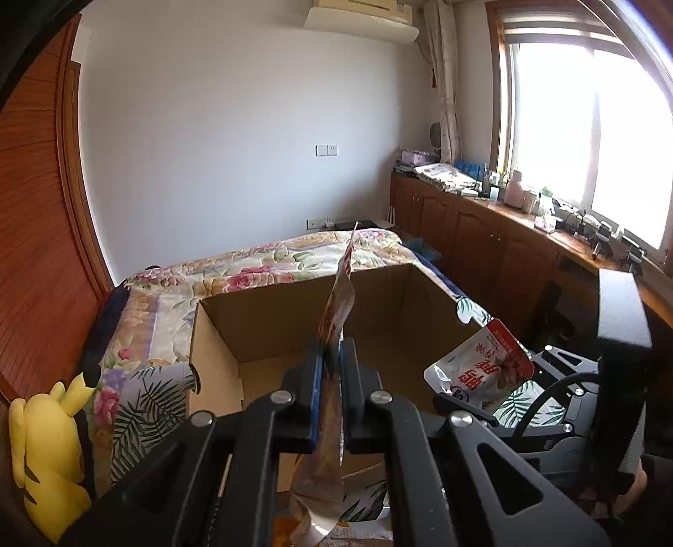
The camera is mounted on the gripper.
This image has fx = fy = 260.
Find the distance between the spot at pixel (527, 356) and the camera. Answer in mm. Its depth is about 160 mm.
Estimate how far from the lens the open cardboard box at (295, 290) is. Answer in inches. Depth: 12.8 in.
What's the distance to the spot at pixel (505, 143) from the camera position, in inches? About 53.9 in from the camera.
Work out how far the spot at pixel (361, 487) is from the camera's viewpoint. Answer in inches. Approximately 7.6 in.
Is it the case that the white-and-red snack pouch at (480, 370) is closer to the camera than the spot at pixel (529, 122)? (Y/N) Y
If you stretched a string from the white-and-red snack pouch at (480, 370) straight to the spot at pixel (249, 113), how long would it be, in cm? Straight line: 192.0 cm.
